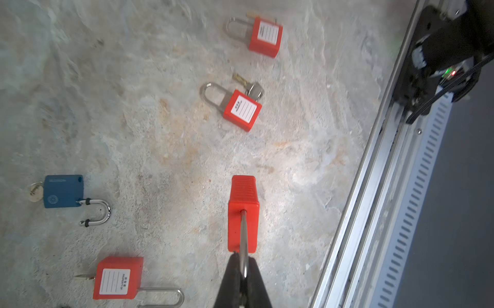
<question>Which is safer from a crop that removes the bottom part of the photo, the red padlock at 240,111 or the small blue padlock at 62,187?
Options: the red padlock | the small blue padlock</question>
<answer>the red padlock</answer>
<question>Rotate this picture by 180°. Which side is the small blue padlock at 62,187 on relative to the key at 254,91, left or right?
Options: right | left</question>
<answer>right</answer>
<question>Camera's view: is rightward or leftward the way to push the small blue padlock at 62,187 so it ends up touching the key at 254,91?
Options: rightward | leftward</question>
<answer>rightward</answer>
